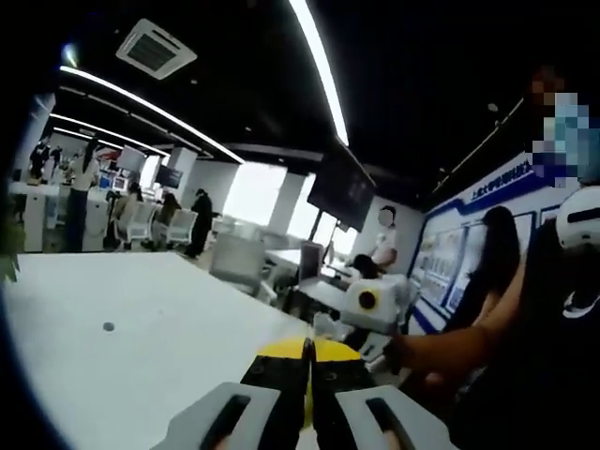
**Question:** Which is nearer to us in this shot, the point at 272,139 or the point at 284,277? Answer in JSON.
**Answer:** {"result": "point at 284,277"}

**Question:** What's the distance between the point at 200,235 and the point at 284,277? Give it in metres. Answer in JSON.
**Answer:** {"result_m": 1.85}

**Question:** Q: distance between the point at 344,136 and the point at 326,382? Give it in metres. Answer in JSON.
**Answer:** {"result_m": 2.79}

